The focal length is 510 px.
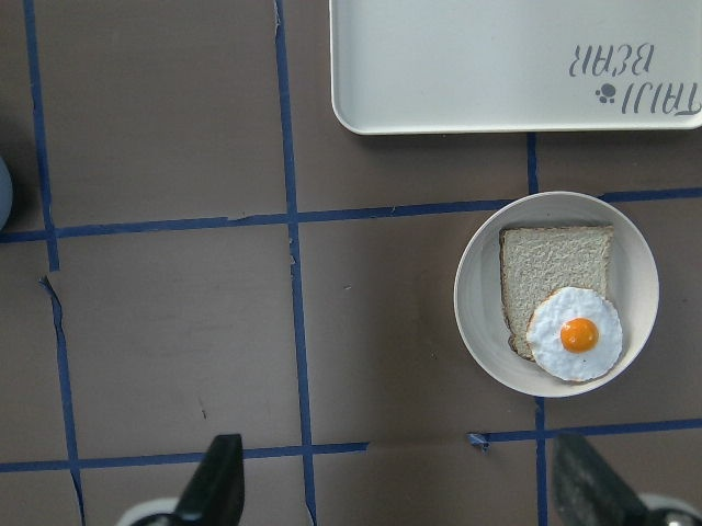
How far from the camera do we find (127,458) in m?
0.53

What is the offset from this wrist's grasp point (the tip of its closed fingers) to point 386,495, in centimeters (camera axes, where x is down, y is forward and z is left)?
(18.3, 37.0, -2.2)

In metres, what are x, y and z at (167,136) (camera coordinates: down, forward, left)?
(-0.127, 0.502, 0.184)

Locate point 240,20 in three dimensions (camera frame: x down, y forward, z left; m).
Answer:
(-0.238, 0.494, 0.110)

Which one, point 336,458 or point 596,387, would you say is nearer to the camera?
point 596,387

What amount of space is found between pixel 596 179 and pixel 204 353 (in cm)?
43.2

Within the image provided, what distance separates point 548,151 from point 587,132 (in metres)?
0.04

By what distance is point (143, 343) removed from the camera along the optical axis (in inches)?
20.32

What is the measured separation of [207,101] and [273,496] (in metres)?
0.41

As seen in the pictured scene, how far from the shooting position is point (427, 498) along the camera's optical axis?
1.741 ft

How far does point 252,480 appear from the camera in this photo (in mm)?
528

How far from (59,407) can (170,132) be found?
0.30 meters

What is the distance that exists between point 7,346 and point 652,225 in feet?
2.18

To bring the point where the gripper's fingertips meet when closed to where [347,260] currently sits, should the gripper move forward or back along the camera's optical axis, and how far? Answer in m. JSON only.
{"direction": "forward", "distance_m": 0.352}

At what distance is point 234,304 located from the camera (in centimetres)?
51.4

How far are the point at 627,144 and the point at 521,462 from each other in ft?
1.12

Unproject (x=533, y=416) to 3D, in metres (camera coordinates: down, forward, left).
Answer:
(0.157, 0.525, -0.186)

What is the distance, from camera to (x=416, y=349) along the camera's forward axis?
1.702ft

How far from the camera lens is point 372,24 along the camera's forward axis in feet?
1.62

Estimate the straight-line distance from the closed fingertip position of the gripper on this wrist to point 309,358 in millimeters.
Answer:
365

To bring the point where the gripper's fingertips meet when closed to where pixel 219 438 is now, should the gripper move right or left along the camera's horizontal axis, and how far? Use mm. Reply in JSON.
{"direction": "left", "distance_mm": 50}

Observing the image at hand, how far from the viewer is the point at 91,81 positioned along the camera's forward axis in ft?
1.63

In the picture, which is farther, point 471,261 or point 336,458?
point 336,458

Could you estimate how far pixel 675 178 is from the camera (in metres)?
0.51
